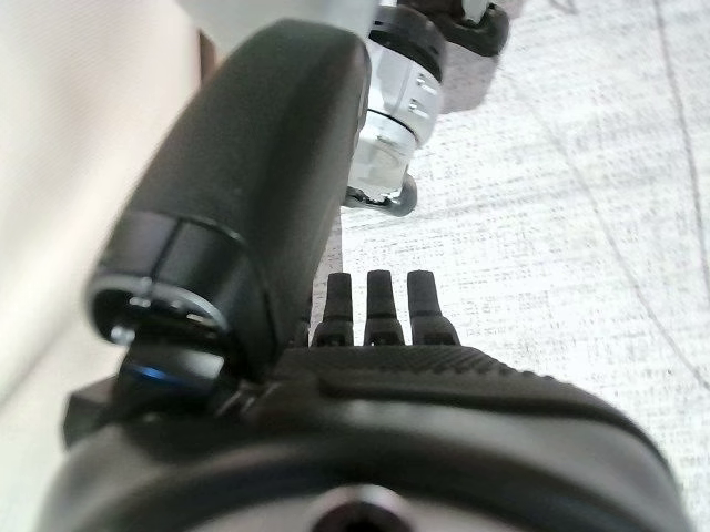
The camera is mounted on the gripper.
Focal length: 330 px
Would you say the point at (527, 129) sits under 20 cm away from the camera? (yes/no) No.
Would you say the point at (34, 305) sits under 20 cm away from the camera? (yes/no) No.
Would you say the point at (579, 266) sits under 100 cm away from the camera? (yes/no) Yes.
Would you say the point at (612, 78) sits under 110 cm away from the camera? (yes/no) Yes.
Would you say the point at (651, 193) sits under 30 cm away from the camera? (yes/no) No.
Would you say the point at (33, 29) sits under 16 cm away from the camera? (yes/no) No.
